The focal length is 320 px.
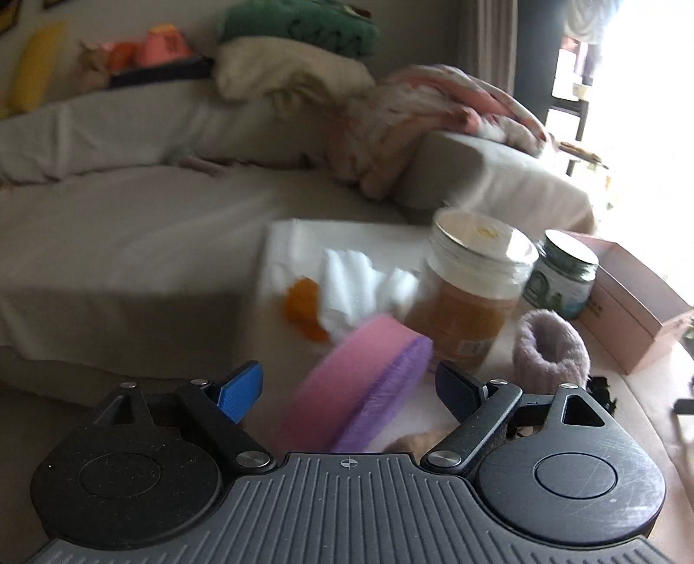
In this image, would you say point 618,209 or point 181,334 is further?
point 618,209

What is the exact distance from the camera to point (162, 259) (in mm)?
436

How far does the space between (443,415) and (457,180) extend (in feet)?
1.076

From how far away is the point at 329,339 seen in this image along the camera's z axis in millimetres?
238

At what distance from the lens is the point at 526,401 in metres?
0.085

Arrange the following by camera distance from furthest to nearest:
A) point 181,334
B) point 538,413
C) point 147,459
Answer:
1. point 181,334
2. point 538,413
3. point 147,459

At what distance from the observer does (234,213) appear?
1.834 feet

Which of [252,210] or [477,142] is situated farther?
[252,210]

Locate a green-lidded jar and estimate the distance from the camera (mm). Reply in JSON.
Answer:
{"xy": [562, 273], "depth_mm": 267}

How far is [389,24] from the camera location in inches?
35.22

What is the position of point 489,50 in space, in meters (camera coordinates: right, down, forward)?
(0.404, -0.681, 0.686)

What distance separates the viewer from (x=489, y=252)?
17.8 cm

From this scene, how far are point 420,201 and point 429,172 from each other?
6.2 centimetres

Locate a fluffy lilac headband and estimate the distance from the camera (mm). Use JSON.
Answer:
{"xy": [551, 347], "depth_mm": 198}

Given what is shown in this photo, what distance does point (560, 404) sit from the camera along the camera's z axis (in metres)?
0.074

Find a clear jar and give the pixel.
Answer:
[469, 286]

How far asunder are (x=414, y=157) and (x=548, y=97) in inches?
28.89

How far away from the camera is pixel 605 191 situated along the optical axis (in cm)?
170.0

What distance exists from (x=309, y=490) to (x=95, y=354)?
588 mm

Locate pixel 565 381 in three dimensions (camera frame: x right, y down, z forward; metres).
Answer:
(0.132, 0.058, 0.159)
